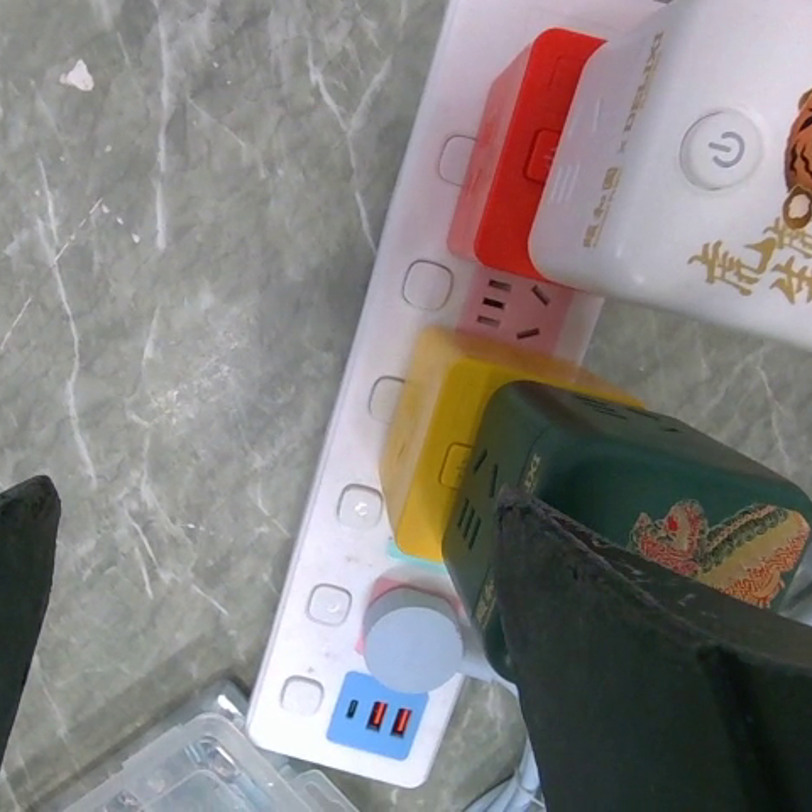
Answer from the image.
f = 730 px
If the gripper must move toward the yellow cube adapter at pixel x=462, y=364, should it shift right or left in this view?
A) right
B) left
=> A) right
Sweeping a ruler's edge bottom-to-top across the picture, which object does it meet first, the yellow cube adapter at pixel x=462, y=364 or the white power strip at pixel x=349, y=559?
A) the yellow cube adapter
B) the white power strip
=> B) the white power strip
